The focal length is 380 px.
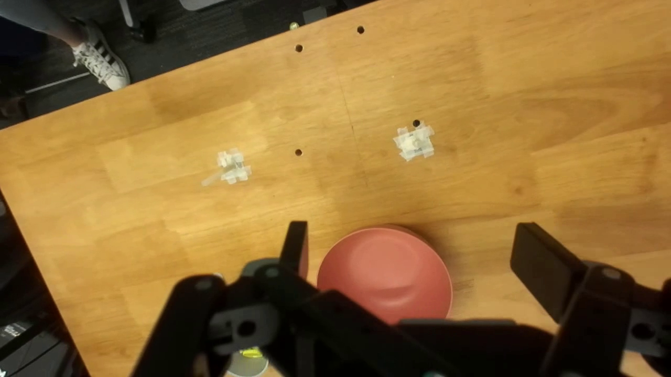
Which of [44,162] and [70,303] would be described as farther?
[70,303]

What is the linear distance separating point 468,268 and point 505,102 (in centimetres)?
21.9

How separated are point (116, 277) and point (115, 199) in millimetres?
140

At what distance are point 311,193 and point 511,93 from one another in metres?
0.28

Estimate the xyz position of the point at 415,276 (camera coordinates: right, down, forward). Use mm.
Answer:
(108, 117, 525)

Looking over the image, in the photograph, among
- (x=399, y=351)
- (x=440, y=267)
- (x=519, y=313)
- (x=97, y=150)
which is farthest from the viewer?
(x=97, y=150)

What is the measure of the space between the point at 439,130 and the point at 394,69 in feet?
0.30

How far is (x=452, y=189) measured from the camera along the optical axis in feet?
1.61

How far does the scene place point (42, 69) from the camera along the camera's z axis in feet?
4.72

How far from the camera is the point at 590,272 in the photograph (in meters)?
0.12

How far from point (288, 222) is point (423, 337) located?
469mm

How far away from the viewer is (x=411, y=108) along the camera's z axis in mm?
474

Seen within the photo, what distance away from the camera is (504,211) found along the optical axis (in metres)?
0.48

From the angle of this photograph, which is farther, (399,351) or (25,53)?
(25,53)

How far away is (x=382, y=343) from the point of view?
0.08 metres

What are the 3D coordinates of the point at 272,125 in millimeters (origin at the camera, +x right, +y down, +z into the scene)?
(-86, -88, 517)

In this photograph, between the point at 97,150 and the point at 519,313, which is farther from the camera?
the point at 97,150

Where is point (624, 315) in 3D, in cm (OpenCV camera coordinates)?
(6.7, 2.9, 9.0)

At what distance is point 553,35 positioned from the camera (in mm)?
423

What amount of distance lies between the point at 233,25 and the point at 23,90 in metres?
0.91

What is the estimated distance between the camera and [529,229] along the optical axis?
0.15 meters

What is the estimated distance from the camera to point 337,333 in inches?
3.29

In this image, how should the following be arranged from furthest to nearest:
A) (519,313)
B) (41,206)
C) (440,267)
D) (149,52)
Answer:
1. (149,52)
2. (41,206)
3. (519,313)
4. (440,267)
